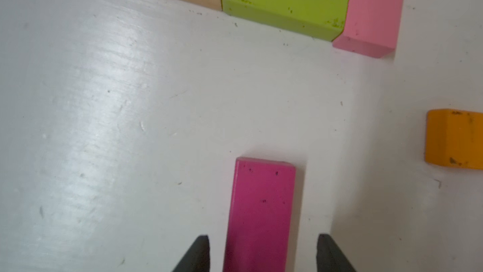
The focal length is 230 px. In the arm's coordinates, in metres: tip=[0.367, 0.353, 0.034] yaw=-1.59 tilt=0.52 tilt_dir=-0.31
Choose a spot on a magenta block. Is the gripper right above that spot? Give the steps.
Magenta block: pixel (258, 203)
Going straight down, the gripper lands at: (257, 240)
Gap right in the image ≈ 0.001 m
Gap up in the image ≈ 0.016 m
Image right, in the arm's axes = (cos(yaw), sin(yaw)) = (cos(-1.59), sin(-1.59)) = (-0.019, -1.000)
Image up, in the arm's axes = (-sin(yaw), cos(yaw)) = (1.000, -0.019)
Move = gap right × image right + gap up × image up = 0.001 × (-0.019, -1.000) + 0.016 × (1.000, -0.019) = (0.016, -0.001) m
Target = tip + move = (0.367, 0.353) + (0.016, -0.001) = (0.383, 0.352) m
Distance to move = √(0.016² + (-0.001)²) = 0.016 m
Lined up (within 0.02 m)? 0.016 < 0.02, so yes
